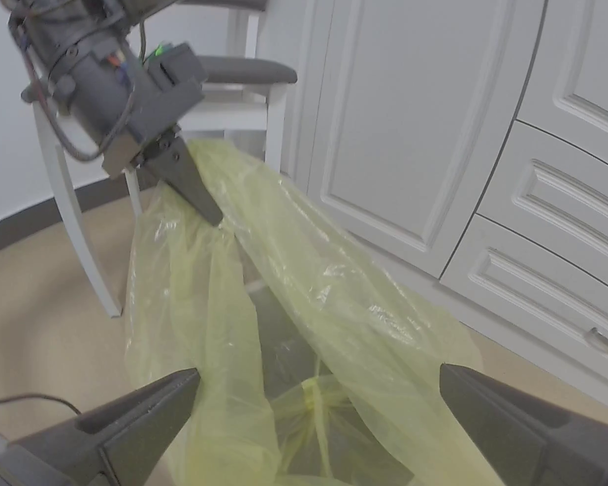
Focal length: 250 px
Input: How far into the scene is pixel (426, 173), counting from the camera? Tell me briefly.
Output: Pixel (426, 173) sits about 457 millimeters away.
Input: Tell me if pixel (329, 99) is beyond 1100 millimeters from the camera.
Output: no
Input: how far is pixel (392, 225) from pixel (426, 173) in real life
Tell me briefly.
Output: Just about 145 millimeters.
Input: How much distance separates the camera from pixel (453, 134)? Tell me briefly.
Output: Around 392 millimeters.
Input: Tell me the depth offset from pixel (537, 173) to pixel (392, 225). Tell me briefly.
Output: I'd say 245 millimeters.
